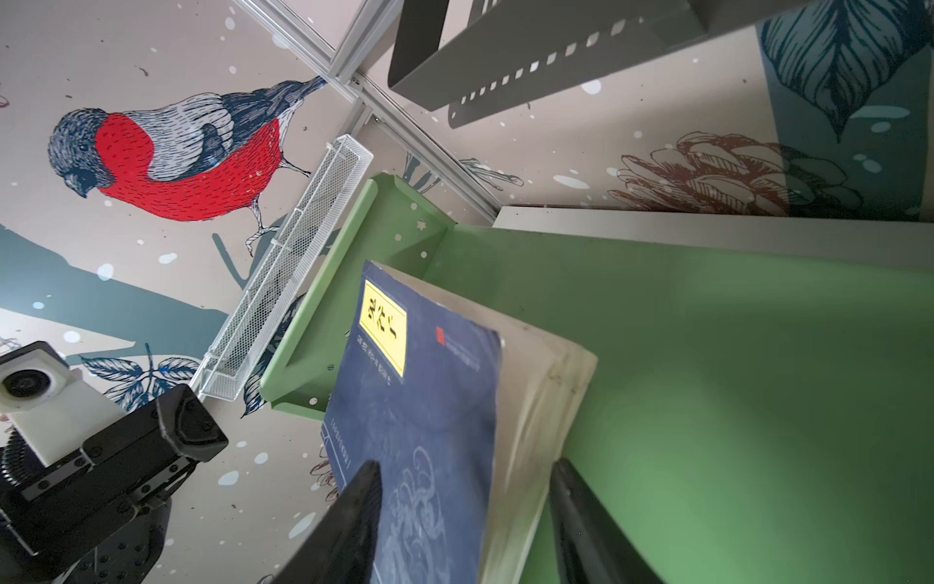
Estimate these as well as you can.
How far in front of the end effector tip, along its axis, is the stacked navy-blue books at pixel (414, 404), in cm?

5.4

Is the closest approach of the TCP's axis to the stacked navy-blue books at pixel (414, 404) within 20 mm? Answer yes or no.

no

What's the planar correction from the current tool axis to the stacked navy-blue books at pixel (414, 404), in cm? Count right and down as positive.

(-2.2, 2.9)

